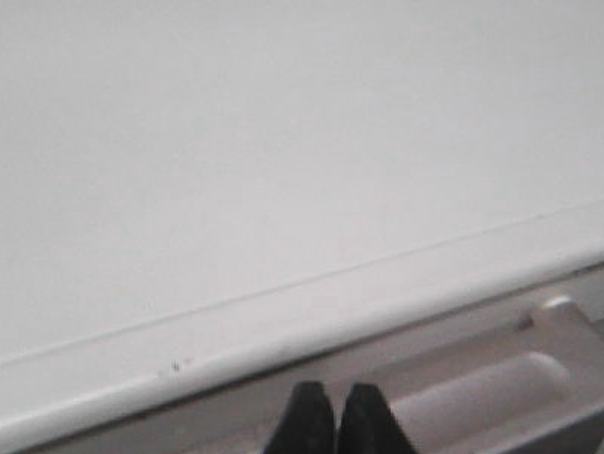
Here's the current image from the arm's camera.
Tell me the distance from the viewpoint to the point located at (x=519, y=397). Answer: 13.9 cm
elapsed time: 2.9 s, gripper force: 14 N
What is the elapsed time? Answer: 2.9 s
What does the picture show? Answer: A blurry close-up of a plain white surface with a rounded edge, above a greyish-brown part with a recessed shape, with dark gripper tips at the bottom.
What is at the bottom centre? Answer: Two dark, pointed tips that look like the gripper's fingers.
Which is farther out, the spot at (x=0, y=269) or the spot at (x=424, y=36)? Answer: the spot at (x=424, y=36)
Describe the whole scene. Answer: A smooth, pale surface fills most of the view, and its rounded front edge slants up to the right. Below it is a greyish-brown part with a raised frame or handle-like shape at the lower right. Two dark gripper tips poke in from the bottom, and the image is rather blurry.
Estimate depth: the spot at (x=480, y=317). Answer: 15.6 cm
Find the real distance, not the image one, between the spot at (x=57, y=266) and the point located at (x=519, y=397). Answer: 9.1 cm
